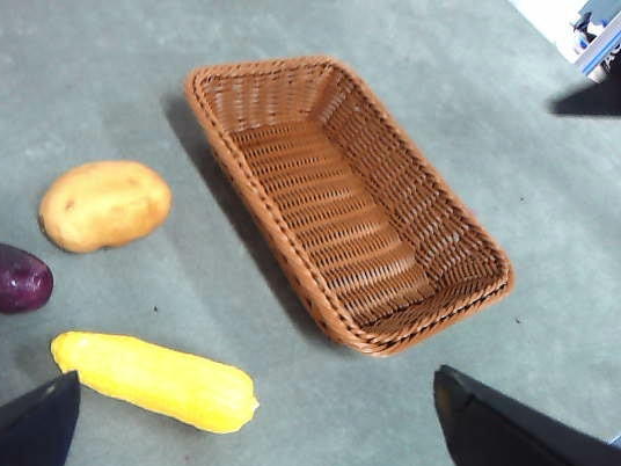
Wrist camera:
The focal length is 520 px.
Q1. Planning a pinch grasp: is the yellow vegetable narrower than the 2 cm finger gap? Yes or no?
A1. No

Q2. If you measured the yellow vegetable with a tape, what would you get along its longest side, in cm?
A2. 13.5 cm

